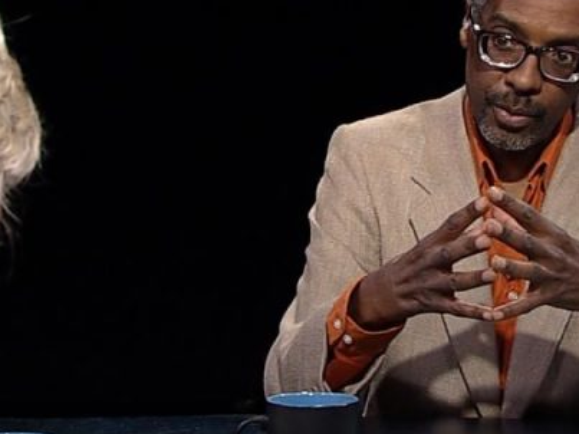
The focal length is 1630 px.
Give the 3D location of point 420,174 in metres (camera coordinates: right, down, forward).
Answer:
(0.22, -0.07, 2.77)

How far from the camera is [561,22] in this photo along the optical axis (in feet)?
8.76

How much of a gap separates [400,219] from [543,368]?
346 millimetres

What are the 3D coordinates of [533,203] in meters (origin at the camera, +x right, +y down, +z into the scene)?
(0.41, -0.02, 2.78)

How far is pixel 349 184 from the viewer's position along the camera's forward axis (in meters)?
2.77

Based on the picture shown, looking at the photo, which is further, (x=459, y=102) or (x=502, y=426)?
(x=459, y=102)

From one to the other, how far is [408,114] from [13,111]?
1769 mm

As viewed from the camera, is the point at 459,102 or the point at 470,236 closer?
the point at 470,236

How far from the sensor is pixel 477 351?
2658 millimetres

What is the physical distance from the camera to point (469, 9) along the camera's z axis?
2.80 meters

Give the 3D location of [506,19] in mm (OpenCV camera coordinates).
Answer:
(352, -320, 2687)

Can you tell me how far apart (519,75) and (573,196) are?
0.75 feet

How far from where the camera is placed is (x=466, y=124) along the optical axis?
9.27 ft

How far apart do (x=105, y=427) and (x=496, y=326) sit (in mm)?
720

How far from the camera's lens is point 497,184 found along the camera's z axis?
282cm

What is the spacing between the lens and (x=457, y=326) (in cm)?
268

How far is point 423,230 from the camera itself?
8.94ft

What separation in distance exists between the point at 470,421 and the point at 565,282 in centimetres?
25

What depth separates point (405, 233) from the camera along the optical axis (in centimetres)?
273

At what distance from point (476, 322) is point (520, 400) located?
15 cm
